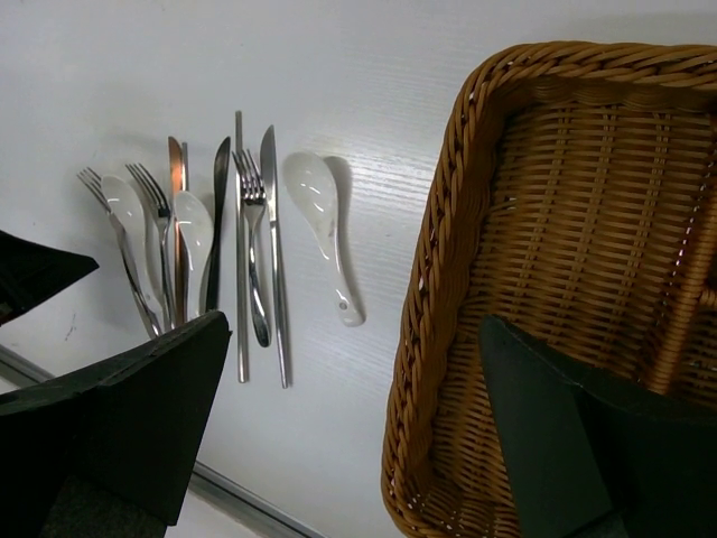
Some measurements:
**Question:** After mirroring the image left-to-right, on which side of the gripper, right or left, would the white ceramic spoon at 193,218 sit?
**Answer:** right

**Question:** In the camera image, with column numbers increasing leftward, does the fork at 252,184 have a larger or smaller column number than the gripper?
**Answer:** larger

